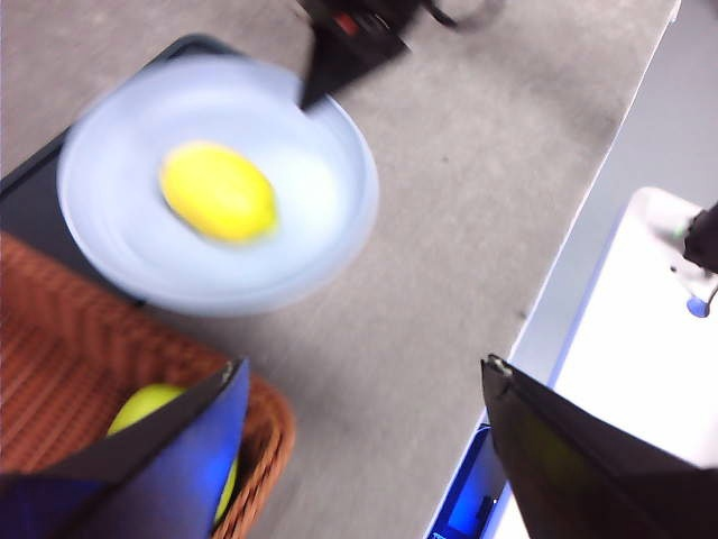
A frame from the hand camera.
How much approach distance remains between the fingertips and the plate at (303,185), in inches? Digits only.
11.2

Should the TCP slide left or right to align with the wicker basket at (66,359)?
left

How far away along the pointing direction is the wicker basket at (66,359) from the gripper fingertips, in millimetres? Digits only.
192

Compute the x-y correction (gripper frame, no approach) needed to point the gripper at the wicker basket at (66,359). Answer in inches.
8.1 to the left, 4.3 down

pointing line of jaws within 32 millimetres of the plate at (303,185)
nope

